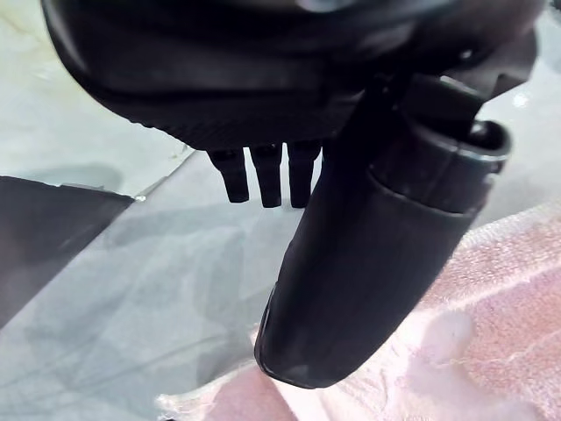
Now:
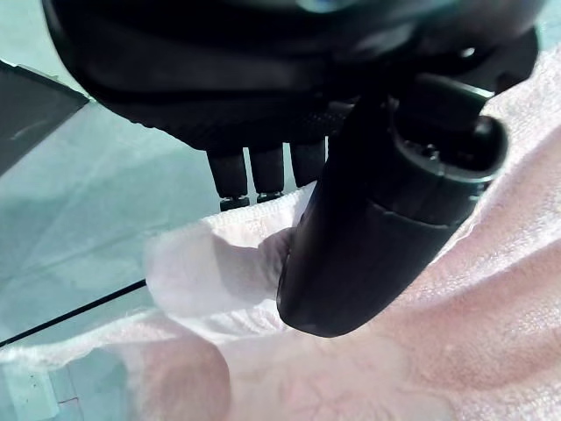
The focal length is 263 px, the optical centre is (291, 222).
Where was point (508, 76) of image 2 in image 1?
on the gripper
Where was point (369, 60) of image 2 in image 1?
on the gripper
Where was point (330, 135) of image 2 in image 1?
on the gripper
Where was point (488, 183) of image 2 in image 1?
on the gripper
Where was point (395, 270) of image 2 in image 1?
on the gripper
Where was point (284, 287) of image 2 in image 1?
on the gripper
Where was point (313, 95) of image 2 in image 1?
on the gripper
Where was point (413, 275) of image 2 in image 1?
on the gripper
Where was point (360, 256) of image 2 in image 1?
on the gripper
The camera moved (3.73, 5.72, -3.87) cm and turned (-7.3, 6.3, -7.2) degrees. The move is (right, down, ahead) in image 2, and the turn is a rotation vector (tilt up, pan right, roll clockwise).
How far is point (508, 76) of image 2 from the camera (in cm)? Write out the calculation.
Match in image 1: it moves with the camera, so can't triangulate
Depth by eye ≈ 4.5 cm
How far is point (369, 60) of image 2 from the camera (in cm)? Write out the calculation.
Match in image 1: it moves with the camera, so can't triangulate
Depth by eye ≈ 4.9 cm
